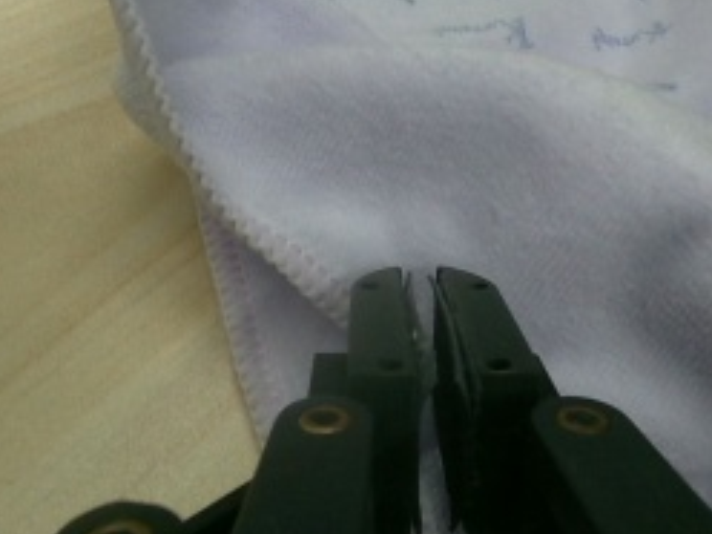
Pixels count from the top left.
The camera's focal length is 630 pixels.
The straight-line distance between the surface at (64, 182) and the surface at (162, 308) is 0.04 metres.
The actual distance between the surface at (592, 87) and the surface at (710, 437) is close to 0.07 metres.
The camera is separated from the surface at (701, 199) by 0.13 metres.
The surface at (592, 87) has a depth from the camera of 0.13 metres.
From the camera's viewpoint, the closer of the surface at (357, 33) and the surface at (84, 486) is the surface at (84, 486).
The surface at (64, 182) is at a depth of 0.13 metres.
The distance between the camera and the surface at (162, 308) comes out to 0.12 metres.
